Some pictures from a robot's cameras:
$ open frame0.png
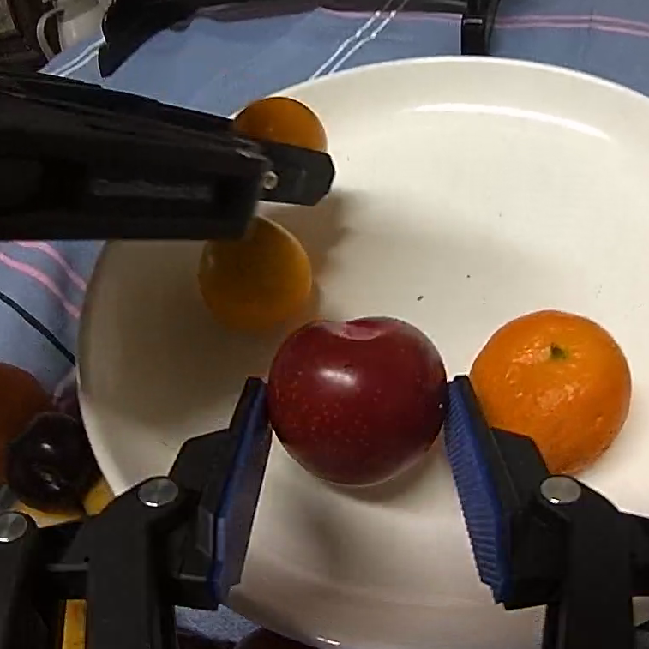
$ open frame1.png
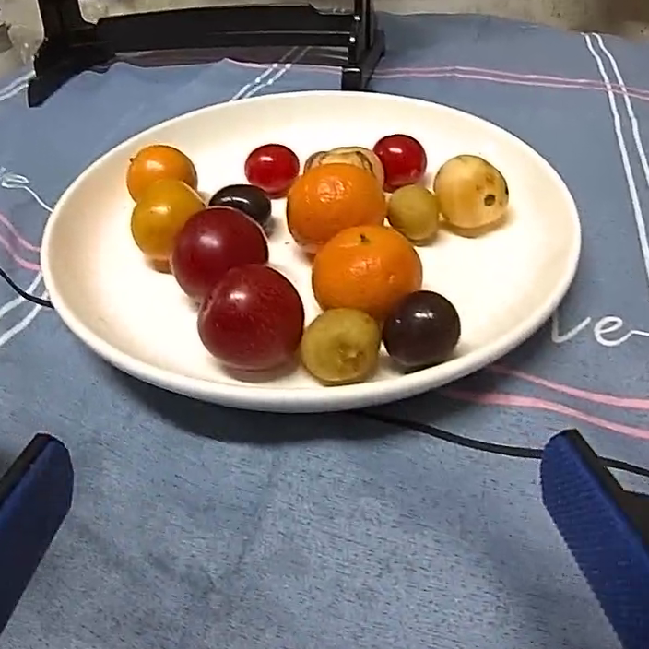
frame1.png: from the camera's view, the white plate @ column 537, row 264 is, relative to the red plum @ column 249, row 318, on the right.
